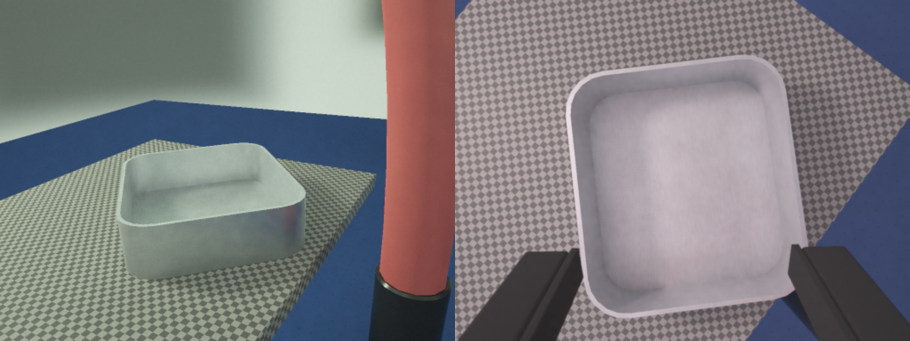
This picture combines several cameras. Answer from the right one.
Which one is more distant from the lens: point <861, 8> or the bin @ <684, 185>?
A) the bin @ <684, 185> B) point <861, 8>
B
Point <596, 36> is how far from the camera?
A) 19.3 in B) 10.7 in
A
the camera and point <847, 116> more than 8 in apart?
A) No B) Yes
B
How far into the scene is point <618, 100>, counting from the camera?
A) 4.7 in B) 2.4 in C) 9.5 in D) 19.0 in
D
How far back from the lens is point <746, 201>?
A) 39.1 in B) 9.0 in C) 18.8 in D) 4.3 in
C
